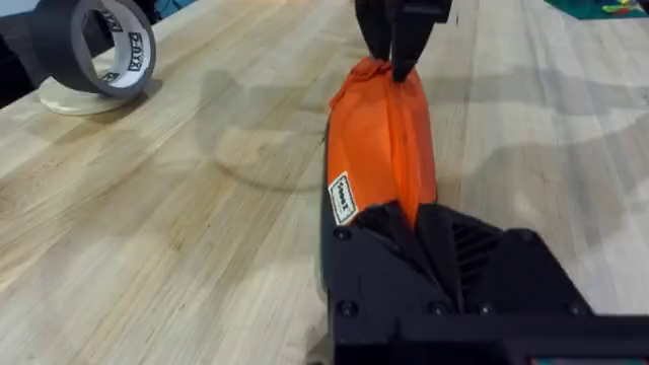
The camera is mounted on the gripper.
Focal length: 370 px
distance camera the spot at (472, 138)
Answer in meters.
0.385

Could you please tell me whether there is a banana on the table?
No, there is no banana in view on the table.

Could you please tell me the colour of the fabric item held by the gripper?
Orange.

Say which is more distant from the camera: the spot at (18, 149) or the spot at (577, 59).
spot at (577, 59)

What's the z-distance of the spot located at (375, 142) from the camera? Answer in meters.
0.233

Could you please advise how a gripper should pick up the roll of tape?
Grip it gently by its rim.

